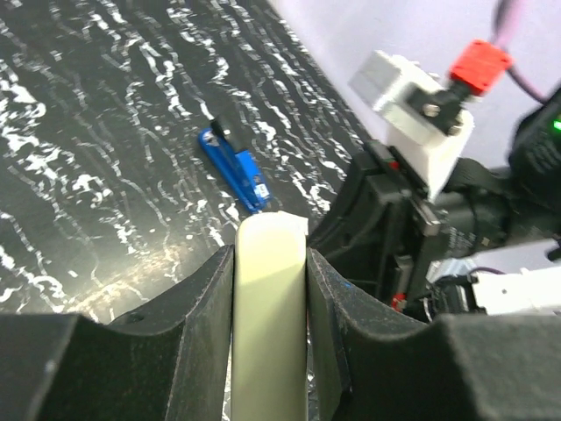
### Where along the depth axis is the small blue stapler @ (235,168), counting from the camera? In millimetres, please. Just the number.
513

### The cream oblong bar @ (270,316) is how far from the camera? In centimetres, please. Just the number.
12

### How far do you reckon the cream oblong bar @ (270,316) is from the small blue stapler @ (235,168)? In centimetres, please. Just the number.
41

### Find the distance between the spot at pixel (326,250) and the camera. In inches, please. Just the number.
9

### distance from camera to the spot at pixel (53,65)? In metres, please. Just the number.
0.46

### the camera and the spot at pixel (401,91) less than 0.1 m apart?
no

